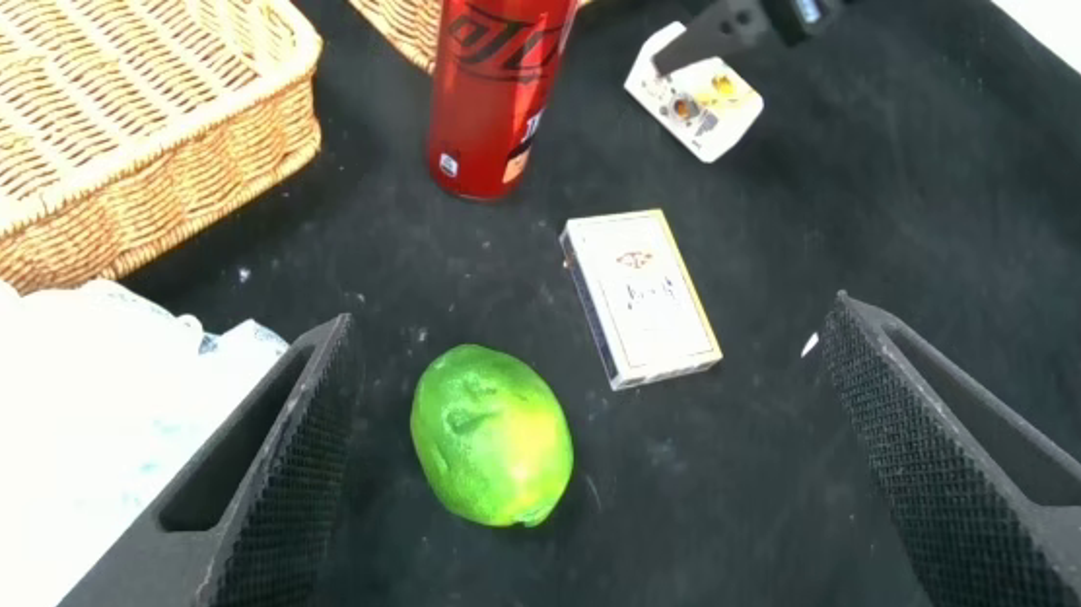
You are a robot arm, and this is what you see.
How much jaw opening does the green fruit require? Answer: 2.6 inches
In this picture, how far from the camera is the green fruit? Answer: 9.7 inches
